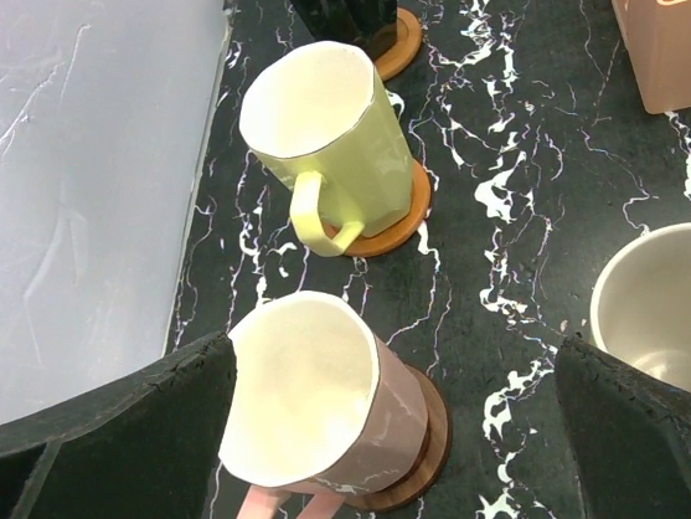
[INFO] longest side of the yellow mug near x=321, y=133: 0.122m
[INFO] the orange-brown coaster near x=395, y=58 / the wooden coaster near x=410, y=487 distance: 0.340m
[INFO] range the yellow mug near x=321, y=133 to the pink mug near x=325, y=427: 0.157m
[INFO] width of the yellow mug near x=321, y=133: 0.077m
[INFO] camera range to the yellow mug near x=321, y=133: 0.291m
